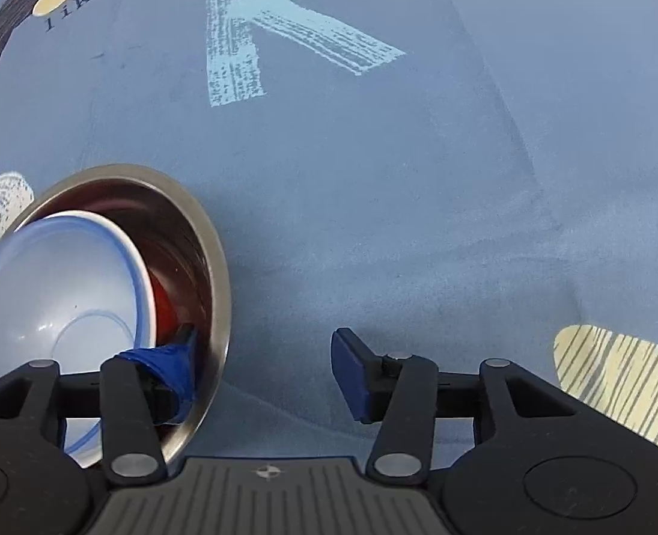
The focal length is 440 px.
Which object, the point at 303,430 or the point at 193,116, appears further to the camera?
the point at 193,116

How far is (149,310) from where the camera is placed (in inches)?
5.06

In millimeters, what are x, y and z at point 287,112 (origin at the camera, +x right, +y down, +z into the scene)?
(-21, -83, 231)

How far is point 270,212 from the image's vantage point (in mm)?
211

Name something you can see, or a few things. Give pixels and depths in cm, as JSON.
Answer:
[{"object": "blue tablecloth", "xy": [391, 195], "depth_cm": 20.2}, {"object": "steel bowl", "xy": [205, 255], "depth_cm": 14.3}, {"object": "pale blue bowl", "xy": [54, 291], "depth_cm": 15.0}]

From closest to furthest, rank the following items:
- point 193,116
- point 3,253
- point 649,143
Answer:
1. point 3,253
2. point 649,143
3. point 193,116

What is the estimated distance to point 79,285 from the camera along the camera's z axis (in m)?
0.150

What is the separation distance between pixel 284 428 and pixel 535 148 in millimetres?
170

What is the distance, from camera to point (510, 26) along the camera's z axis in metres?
0.225

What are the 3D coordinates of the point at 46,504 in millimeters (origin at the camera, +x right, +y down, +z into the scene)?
(-35, 32, 43)

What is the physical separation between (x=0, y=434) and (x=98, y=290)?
0.342 ft

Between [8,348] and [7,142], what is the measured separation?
23.9cm

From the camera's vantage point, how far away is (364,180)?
0.208 m

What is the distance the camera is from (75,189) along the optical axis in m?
0.162

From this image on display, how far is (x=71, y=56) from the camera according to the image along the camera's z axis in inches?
12.11

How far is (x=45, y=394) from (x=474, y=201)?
0.588 feet

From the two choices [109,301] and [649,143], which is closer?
[109,301]

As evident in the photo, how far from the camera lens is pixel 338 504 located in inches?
2.10
